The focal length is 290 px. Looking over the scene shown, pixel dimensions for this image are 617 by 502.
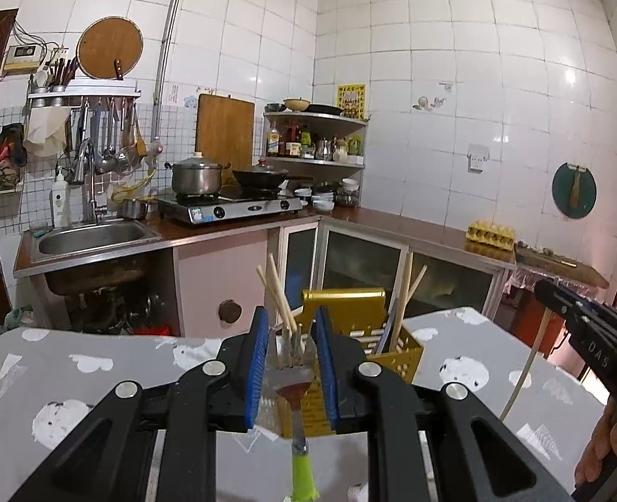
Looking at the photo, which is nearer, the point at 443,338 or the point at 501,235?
the point at 443,338

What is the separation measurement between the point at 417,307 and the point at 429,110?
1273 mm

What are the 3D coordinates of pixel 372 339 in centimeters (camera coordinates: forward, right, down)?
(36.2, 8.5, 11.6)

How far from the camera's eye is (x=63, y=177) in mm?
927

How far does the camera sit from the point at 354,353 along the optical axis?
88 mm

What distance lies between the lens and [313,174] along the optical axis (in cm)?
221.8

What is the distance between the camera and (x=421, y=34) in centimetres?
150.1

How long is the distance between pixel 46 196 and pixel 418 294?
1938mm

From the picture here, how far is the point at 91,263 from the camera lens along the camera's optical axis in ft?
2.60

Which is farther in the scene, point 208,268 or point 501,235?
point 501,235

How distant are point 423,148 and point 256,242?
127.2cm

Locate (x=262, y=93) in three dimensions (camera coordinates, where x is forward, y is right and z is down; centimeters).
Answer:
(179.3, -30.8, -111.0)

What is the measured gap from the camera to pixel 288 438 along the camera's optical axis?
0.29 metres

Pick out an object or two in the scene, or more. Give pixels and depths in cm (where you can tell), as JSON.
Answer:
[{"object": "pot", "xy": [198, 178], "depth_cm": 119.3}, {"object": "sink", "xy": [90, 237], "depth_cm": 90.5}, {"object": "fork", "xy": [292, 383], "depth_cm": 10.8}, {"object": "yellow perforated utensil basket", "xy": [388, 348]}]

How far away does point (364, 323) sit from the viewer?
0.35 meters

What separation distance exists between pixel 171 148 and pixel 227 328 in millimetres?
1031

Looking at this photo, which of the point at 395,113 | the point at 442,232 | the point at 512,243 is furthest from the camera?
the point at 395,113

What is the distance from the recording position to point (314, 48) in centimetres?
204.4
